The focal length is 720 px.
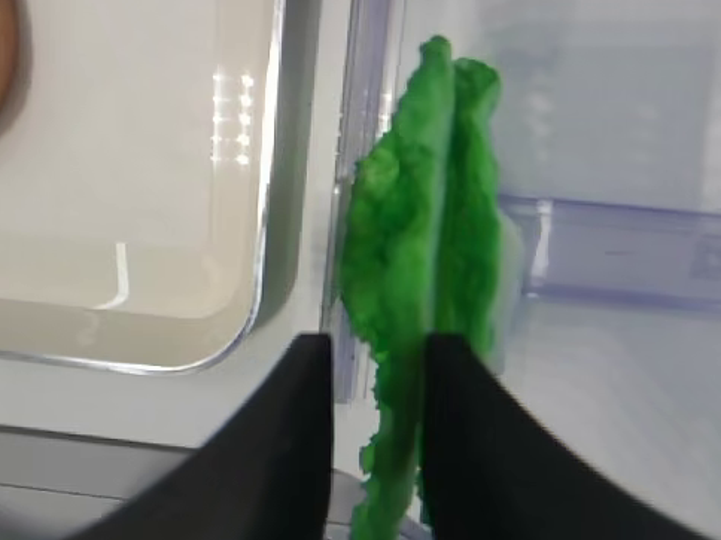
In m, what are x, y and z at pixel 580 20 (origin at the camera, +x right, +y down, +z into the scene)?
(0.068, -0.078, 0.222)

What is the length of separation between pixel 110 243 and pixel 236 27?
84mm

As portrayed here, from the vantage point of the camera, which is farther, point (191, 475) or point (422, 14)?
point (422, 14)

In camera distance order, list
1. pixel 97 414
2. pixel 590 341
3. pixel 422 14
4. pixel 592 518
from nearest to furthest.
pixel 592 518, pixel 422 14, pixel 590 341, pixel 97 414

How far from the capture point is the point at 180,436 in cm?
26.8

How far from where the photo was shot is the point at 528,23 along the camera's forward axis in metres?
0.223

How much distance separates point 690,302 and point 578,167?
59 millimetres

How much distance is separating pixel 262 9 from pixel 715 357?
0.617 ft

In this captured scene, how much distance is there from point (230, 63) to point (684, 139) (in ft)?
0.482

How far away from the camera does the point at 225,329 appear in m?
0.241

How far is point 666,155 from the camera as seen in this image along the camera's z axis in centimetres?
23.0

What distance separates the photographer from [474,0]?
22.3 centimetres

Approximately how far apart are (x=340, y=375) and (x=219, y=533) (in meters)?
0.191

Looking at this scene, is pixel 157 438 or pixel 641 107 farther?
pixel 157 438

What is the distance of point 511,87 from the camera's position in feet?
0.749

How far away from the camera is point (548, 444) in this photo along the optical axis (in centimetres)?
8.4

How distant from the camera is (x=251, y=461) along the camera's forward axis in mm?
81

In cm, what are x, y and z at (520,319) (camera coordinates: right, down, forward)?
(5.4, 1.7, 24.7)

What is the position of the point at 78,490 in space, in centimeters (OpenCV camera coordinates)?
(-20.1, 15.6, 53.6)

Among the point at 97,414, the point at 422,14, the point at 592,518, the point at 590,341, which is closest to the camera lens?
the point at 592,518

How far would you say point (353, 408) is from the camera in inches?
10.20

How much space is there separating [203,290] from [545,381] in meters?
0.122

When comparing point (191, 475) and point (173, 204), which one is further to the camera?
point (173, 204)
